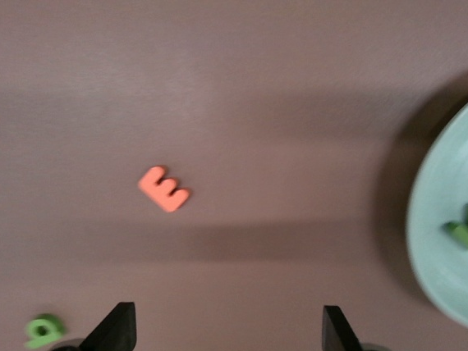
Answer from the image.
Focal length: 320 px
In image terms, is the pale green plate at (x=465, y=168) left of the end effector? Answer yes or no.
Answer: No.
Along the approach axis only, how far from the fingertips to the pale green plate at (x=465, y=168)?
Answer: 6.1 centimeters in the pointing direction.
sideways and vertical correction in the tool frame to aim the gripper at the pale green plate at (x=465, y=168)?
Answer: It's 15.9 centimeters to the right and 7.9 centimeters up in the gripper's frame.
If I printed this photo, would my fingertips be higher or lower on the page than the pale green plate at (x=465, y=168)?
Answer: In the photo, the fingertips appear lower than the pale green plate at (x=465, y=168).
